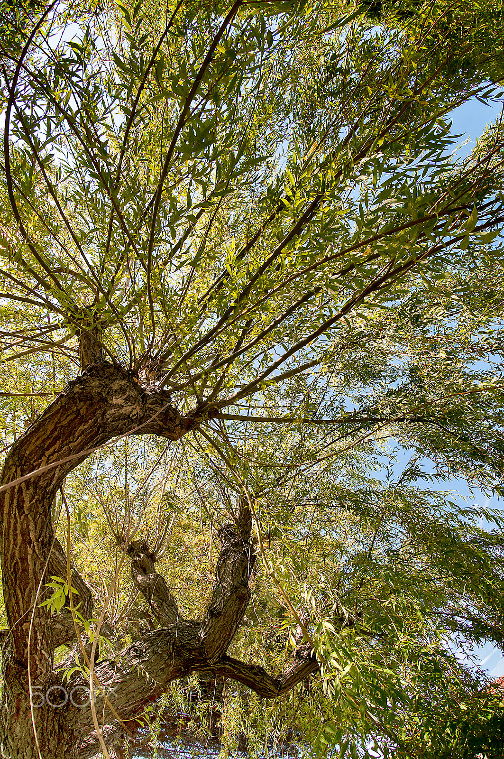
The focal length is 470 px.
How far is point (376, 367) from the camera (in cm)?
191.9
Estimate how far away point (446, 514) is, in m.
1.647
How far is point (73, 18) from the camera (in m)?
0.986
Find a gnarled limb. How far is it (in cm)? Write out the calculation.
Location: (230, 585)
Endpoints: (213, 660), (245, 503)
Size in the image = sqrt((245 - 213)^2 + (660 - 503)^2) = 160 px
Actual size: about 62.0 cm
Depth = focal length * actual size / size in the image = 470 * 62.0 / 160 = 182.1 cm
